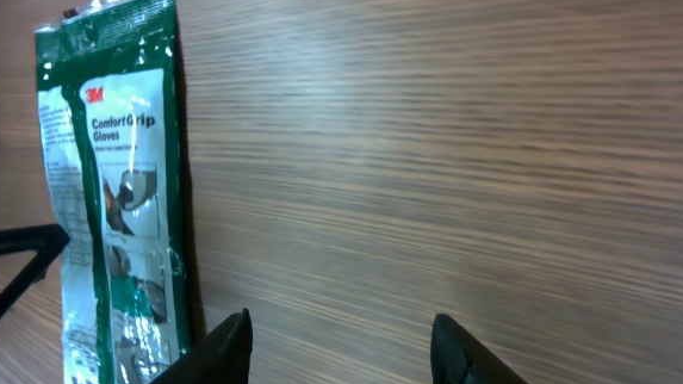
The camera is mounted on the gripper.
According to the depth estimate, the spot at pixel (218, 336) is eight centimetres from the camera.
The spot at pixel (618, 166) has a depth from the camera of eleven centimetres.
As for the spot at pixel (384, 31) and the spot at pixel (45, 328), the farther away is the spot at pixel (45, 328).
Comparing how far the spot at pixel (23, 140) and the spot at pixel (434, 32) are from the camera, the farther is the spot at pixel (23, 140).
